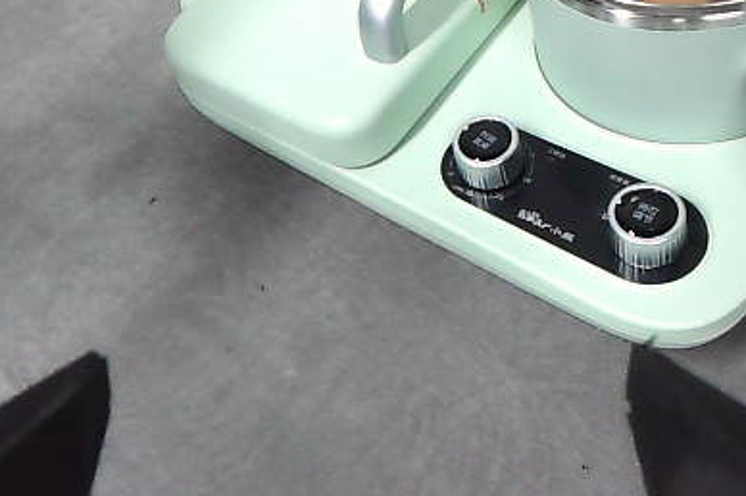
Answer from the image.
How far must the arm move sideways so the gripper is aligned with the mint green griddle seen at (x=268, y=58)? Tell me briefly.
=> 5.5 cm to the left or so.
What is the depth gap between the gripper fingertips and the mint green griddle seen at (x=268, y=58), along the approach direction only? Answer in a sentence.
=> It's 36.3 cm.
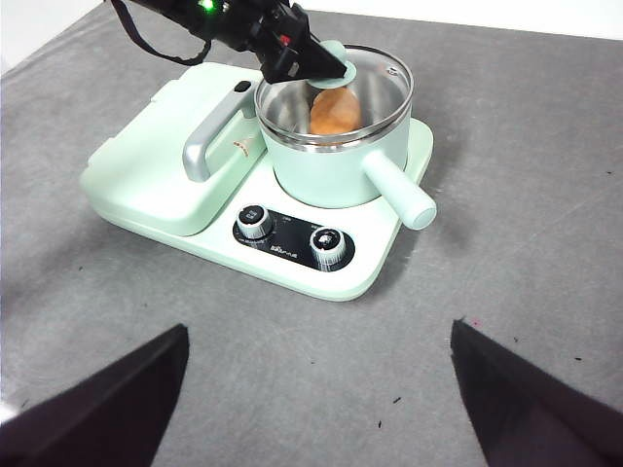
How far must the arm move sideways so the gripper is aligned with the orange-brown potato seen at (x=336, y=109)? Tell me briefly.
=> 1.6 cm to the right or so.
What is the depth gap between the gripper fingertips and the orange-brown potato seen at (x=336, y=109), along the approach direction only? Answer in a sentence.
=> It's 33.9 cm.
